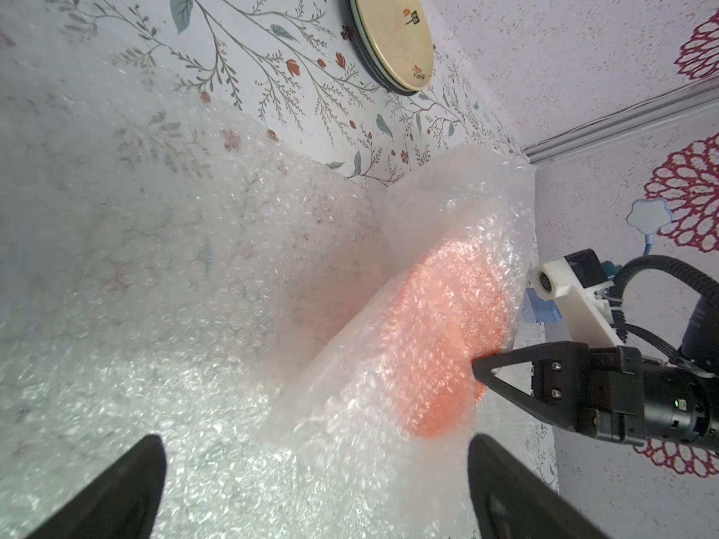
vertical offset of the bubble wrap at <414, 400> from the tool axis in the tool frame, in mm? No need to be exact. Down 95 mm.
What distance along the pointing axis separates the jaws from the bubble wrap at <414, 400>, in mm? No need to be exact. 104 mm.
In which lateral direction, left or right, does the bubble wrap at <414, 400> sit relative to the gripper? Right.
